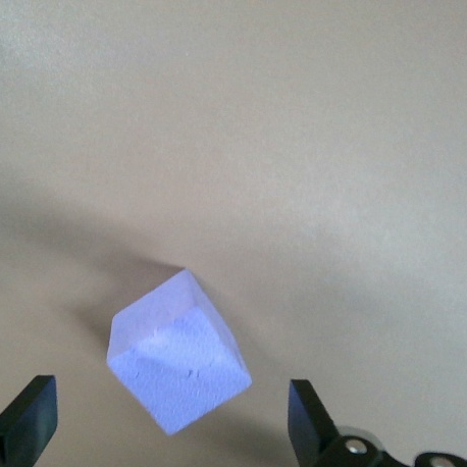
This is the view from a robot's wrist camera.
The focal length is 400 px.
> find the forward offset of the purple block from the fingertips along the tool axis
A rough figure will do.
4 cm.
